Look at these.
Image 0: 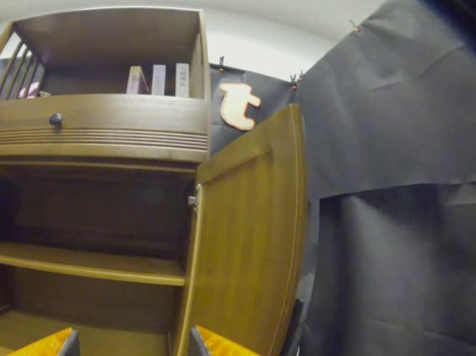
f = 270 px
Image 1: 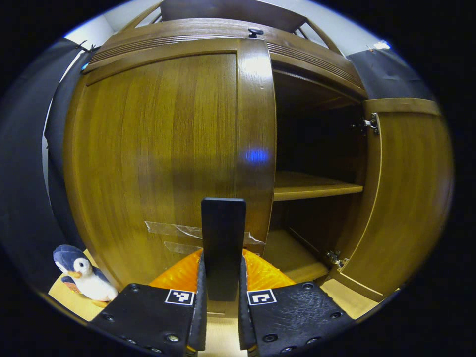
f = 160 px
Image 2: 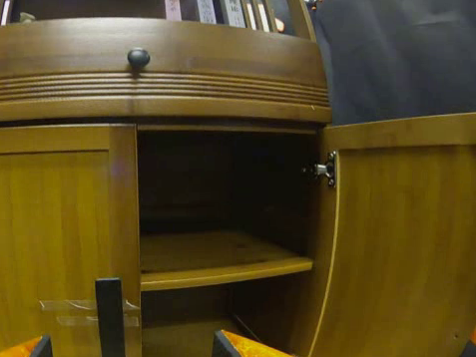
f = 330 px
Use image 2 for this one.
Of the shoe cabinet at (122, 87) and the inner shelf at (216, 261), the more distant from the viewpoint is the inner shelf.
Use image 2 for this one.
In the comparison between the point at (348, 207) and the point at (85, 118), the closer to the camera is the point at (85, 118).
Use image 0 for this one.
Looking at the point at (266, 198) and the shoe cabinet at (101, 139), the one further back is the shoe cabinet at (101, 139).
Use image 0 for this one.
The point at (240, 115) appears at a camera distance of 1.21 m.
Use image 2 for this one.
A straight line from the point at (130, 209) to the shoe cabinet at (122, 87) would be 0.16 m long.
